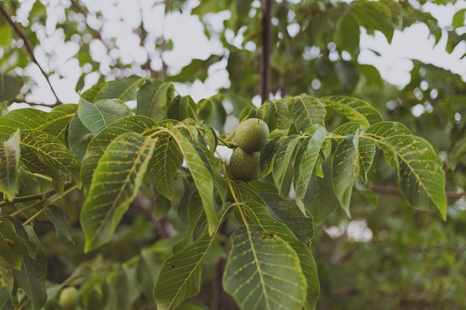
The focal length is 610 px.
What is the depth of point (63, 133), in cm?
78.3
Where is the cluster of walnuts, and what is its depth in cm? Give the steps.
Pixel: (249, 149)
Edge pixels: (241, 179), (256, 118)
Span in pixels = sqrt((256 - 241)^2 + (179 - 118)^2) = 63 px
Physical span: about 7.7 cm
Depth = focal length * physical span / span in pixels = 610 * 7.7 / 63 = 74.6 cm
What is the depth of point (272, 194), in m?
0.778
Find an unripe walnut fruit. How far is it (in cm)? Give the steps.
Pixel: (251, 134)
Edge pixels: (239, 147), (265, 123)
Span in pixels = sqrt((265 - 239)^2 + (147 - 123)^2) = 35 px
Physical span: about 4.3 cm
Depth = focal length * physical span / span in pixels = 610 * 4.3 / 35 = 74.9 cm
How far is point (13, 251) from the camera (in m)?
0.719
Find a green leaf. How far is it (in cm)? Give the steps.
Pixel: (115, 186)
Edge pixels: (85, 250), (138, 134)
Span in pixels = sqrt((138 - 85)^2 + (250 - 134)^2) = 128 px
Physical span: about 12.2 cm
Depth = focal length * physical span / span in pixels = 610 * 12.2 / 128 = 58.1 cm
